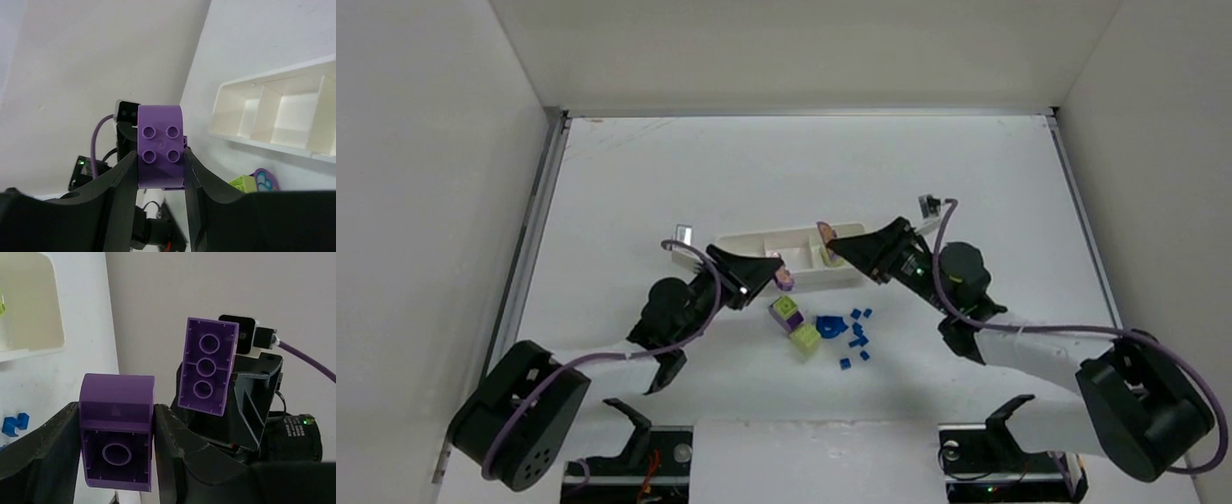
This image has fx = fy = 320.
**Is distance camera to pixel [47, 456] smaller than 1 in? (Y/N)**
N.

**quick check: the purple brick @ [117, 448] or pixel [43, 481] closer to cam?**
Pixel [43, 481].

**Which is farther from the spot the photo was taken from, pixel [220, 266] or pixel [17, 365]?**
Pixel [220, 266].

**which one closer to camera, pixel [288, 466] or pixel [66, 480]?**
Pixel [288, 466].

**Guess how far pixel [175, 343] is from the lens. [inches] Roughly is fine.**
~31 in.

